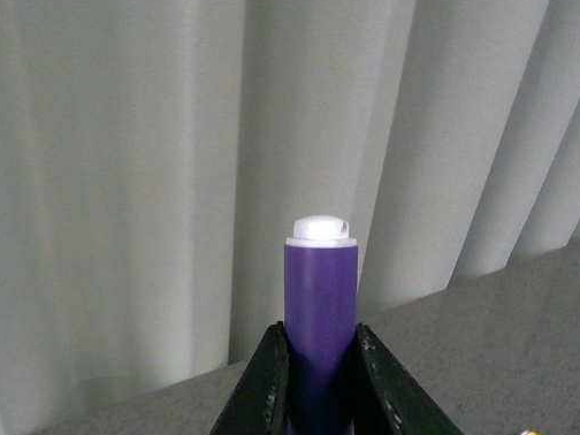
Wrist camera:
Can you tell if point (437,426) is more than 4 centimeters away from the camera? yes
Work out how far point (132,299) is from the camera's viewpoint. ~39.1 centimeters
Which one is less deep in the scene, point (414,355) or point (181,175)? point (181,175)
